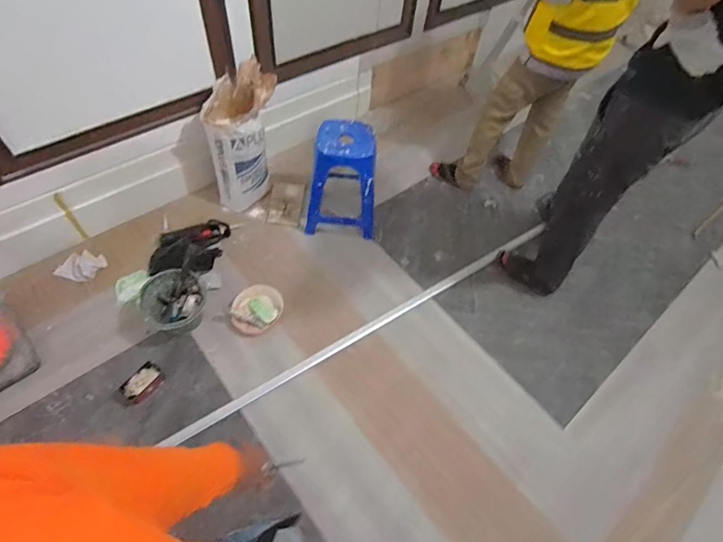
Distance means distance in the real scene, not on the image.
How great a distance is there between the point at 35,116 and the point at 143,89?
1.243ft

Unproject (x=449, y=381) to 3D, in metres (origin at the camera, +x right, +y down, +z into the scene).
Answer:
(0.372, 0.468, 1.761)

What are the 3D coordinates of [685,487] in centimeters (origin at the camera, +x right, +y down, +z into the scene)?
(109.3, 73.2, 140.6)

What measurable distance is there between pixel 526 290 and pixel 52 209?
2069mm

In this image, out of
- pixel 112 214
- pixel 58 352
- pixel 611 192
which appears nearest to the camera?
pixel 611 192

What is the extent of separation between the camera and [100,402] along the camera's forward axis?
4.847ft

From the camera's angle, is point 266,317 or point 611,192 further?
point 266,317

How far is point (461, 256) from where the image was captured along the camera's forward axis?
2009 millimetres

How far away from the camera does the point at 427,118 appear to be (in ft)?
8.515

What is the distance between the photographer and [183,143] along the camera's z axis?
1920mm

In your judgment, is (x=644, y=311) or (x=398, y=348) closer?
(x=398, y=348)

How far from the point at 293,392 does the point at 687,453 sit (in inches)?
55.11

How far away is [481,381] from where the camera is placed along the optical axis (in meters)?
1.738

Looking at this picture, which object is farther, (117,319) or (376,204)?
(376,204)

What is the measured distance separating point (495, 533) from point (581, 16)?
1.919m

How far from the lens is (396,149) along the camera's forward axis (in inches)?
96.84

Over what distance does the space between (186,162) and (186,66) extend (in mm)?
482

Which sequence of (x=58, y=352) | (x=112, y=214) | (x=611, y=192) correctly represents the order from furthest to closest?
(x=112, y=214) → (x=58, y=352) → (x=611, y=192)

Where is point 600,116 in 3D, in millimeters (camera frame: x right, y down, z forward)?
(734, -474, 1278)

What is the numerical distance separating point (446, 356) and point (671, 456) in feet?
2.747

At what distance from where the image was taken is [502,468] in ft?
5.340

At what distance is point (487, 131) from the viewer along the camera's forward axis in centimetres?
208.2

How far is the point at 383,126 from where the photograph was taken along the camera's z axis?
254.9cm
